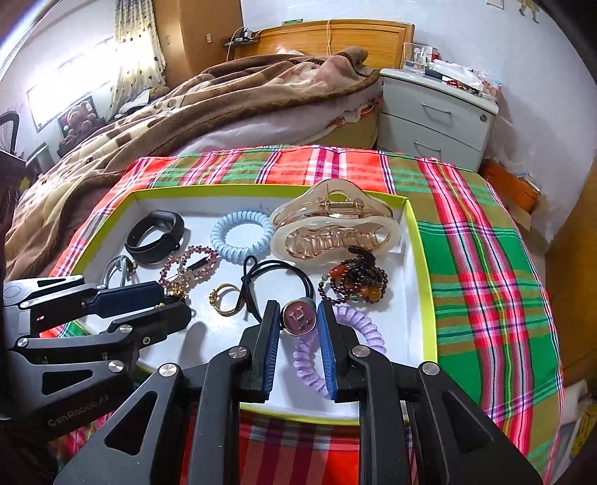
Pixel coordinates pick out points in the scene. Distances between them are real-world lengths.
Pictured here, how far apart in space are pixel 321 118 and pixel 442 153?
16.20 inches

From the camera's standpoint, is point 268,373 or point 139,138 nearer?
point 268,373

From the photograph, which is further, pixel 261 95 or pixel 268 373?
pixel 261 95

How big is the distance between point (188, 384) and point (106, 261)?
191 millimetres

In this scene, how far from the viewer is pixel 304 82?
2.361 ft

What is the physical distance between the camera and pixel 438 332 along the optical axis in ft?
0.400

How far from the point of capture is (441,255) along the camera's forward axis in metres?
0.161

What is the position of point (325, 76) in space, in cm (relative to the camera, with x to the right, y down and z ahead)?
(9.3, -55.7, 57.7)

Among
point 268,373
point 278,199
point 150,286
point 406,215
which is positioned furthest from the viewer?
point 278,199

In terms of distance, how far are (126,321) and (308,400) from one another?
0.105 m

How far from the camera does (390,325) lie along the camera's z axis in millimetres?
129

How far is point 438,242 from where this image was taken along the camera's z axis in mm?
169

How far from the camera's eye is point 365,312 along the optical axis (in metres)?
0.136

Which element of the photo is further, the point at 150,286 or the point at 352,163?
the point at 352,163

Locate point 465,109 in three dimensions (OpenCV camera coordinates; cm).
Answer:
(49.5, -41.3, 44.0)

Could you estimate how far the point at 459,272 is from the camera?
148mm

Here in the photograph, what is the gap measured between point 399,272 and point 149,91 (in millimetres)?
2526

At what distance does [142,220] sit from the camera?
0.191 metres

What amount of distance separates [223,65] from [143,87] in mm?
1373

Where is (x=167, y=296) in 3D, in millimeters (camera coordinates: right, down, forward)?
(-86, 30, 134)

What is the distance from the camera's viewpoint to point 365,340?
12.4 centimetres

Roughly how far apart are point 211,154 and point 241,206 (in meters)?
0.158

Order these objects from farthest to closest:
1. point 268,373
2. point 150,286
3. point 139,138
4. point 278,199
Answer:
1. point 139,138
2. point 278,199
3. point 150,286
4. point 268,373
